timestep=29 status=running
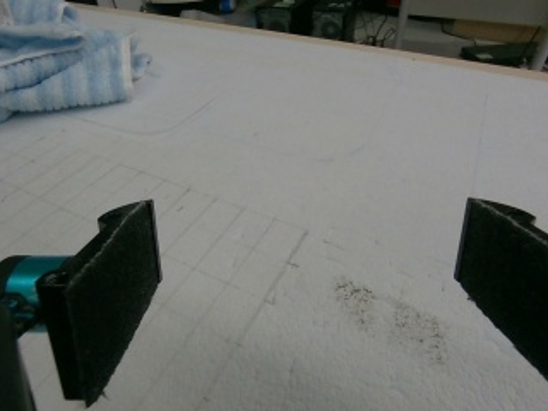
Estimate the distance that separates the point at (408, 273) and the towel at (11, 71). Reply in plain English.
0.310 meters or so.

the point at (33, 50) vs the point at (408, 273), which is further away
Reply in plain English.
The point at (33, 50).

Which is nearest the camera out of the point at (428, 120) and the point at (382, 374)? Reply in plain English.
The point at (382, 374).

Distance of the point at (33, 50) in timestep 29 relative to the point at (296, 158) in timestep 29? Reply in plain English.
roughly 0.226 meters

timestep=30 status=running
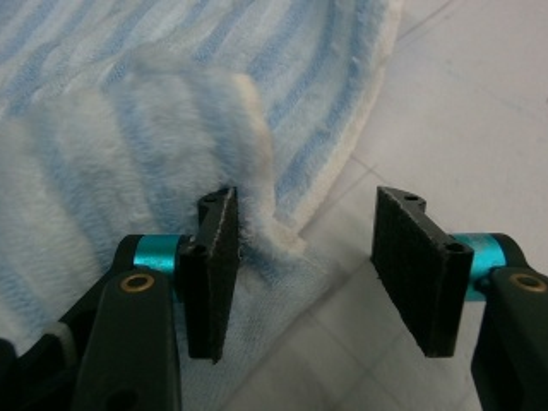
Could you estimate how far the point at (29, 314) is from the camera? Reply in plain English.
It's about 0.091 meters away.

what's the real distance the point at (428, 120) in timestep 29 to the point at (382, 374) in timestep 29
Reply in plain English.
Best guess: 0.202 meters.

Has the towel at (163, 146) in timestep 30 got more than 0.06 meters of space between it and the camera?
yes

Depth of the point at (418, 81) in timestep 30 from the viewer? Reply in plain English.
I'd say 0.145 meters.

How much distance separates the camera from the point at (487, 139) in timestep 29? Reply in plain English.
Somewhere near 0.260 meters.

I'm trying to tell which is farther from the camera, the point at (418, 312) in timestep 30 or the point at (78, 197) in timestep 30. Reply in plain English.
Probably the point at (78, 197) in timestep 30.

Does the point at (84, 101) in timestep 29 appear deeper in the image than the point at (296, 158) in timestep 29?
yes

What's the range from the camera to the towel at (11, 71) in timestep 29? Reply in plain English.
About 0.276 meters from the camera.

